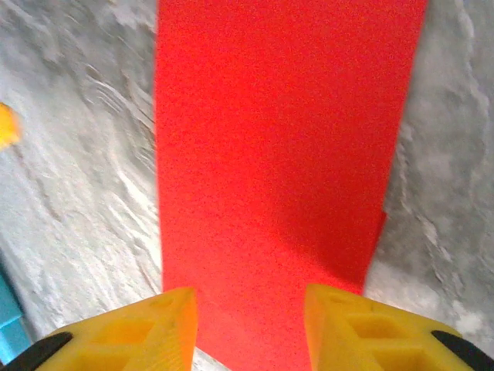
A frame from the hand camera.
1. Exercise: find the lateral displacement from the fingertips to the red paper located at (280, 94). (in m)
Right by 0.011m
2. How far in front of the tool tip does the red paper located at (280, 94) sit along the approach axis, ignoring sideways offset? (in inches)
1.8in
